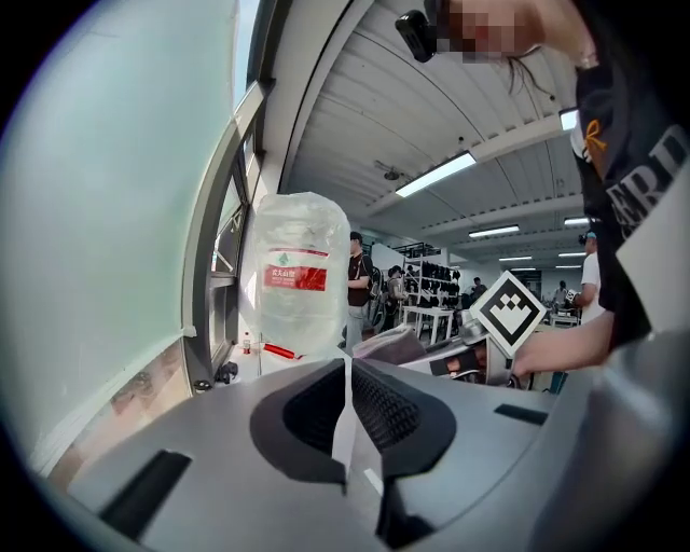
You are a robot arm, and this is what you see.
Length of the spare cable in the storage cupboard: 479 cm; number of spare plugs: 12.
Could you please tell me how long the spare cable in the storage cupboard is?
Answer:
The spare cable is 479 cm long.
Okay, point (219, 196) versus the strip lights at (435, 176): which one's closer to the camera? Tell me briefly.
Answer:
Point (219, 196) is closest.
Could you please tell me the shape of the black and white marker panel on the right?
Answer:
A square tilted like a diamond
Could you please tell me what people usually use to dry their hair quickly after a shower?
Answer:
A hair dryer
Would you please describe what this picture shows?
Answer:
A fisheye view from a gripper shows a large clear plastic container with a label beside a window, with a person leaning in at the right and other people and shelving in a big room behind.
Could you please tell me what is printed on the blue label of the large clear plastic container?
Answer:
The label is red and white, not blue.
